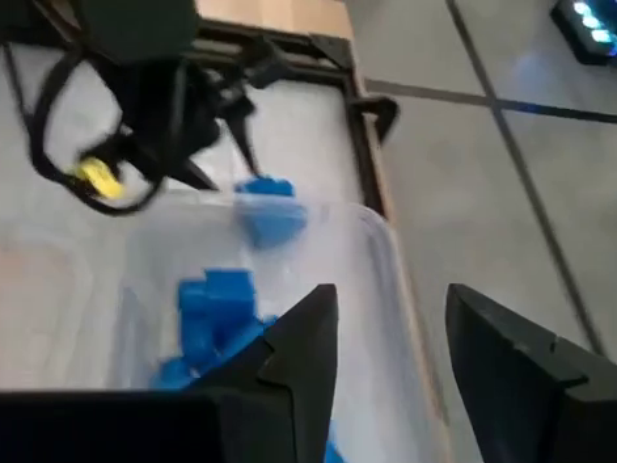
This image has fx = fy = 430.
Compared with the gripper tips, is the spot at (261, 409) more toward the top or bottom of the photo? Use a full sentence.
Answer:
The spot at (261, 409) is closer to the bottom edge than the gripper tips.
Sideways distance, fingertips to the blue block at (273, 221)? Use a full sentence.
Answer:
The horizontal offset in the image from the tool tip to the blue block at (273, 221) is 8.6 cm left.
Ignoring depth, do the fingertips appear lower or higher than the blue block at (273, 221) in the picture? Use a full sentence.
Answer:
The fingertips are lower in the picture.
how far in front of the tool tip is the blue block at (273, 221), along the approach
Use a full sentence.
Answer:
Looking down the gripper's axis, the fingertips are behind the blue block at (273, 221) by 31.9 cm.
